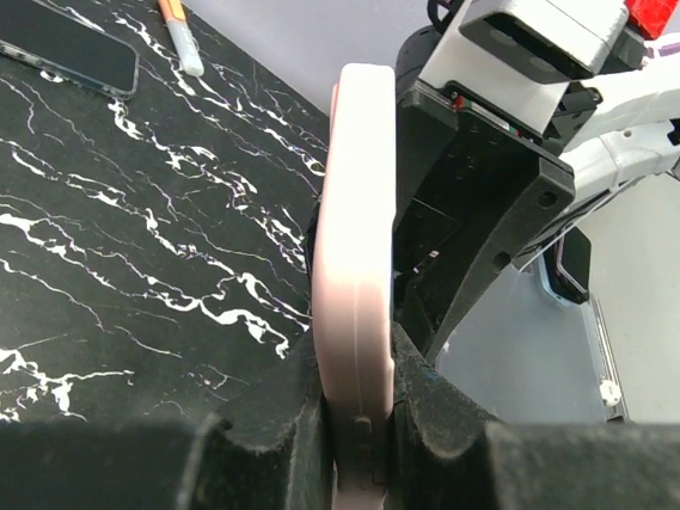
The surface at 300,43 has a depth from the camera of 70.2 cm.
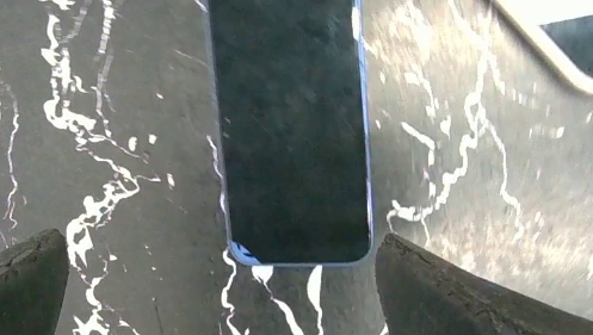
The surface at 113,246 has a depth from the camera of 27.3 cm.
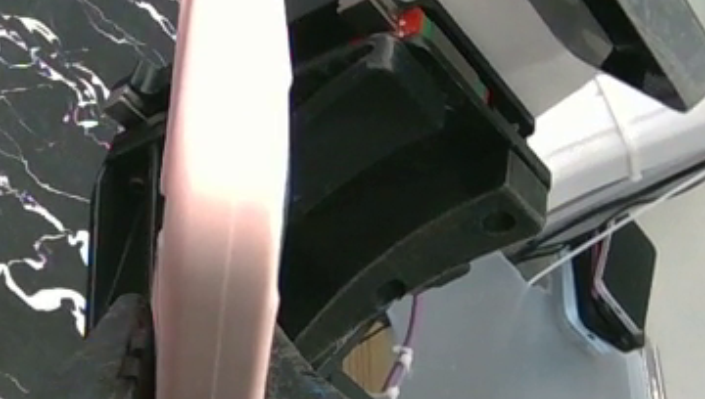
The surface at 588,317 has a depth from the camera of 89.1 cm.
